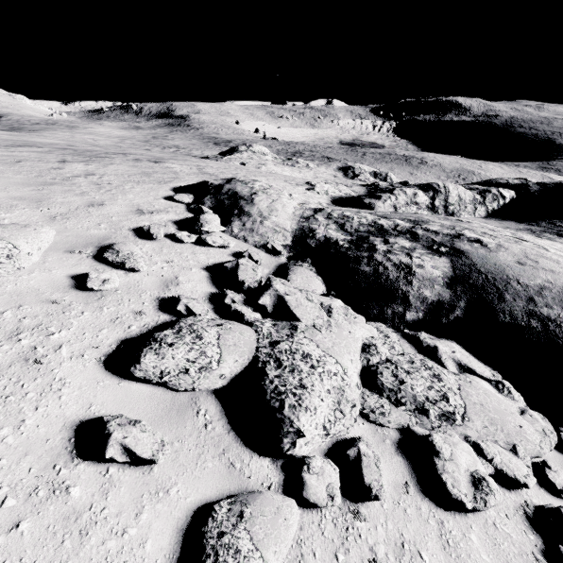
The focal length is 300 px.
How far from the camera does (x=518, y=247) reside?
871cm

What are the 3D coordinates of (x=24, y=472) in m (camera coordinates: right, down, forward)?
(-2.23, 1.66, 2.61)

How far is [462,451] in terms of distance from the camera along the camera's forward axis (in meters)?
4.04

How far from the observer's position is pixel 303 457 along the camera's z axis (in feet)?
11.4

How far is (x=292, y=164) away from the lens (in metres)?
35.1

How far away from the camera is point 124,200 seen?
8820 millimetres

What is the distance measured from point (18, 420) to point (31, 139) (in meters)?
23.8

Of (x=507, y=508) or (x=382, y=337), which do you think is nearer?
(x=507, y=508)

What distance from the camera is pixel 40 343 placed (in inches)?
149

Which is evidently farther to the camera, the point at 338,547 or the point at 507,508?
the point at 507,508

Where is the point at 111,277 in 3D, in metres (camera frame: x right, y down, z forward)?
(-2.88, -0.07, 5.15)

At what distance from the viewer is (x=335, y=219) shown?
9905mm

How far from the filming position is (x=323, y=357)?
453 centimetres

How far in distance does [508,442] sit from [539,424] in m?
1.08

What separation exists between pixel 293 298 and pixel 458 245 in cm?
561

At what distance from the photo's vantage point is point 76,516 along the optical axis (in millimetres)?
2455

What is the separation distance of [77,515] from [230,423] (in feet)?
5.09

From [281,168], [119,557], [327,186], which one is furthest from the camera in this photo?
[281,168]

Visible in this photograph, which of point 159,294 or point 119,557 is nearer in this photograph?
point 119,557

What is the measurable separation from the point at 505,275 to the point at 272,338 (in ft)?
19.8

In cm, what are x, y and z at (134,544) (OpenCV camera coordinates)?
(-118, 211, 240)

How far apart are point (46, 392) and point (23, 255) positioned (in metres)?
2.89

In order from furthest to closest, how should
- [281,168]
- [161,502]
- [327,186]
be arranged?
[281,168], [327,186], [161,502]
